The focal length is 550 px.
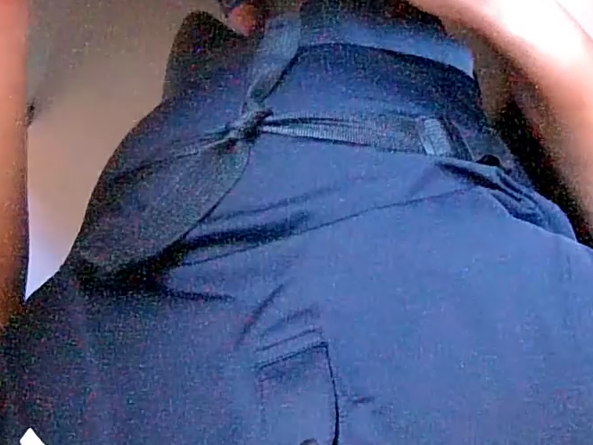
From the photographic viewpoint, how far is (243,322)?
221 mm

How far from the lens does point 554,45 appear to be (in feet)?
0.792

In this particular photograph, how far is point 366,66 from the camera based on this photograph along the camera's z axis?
0.307 metres

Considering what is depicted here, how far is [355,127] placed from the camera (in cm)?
27.2
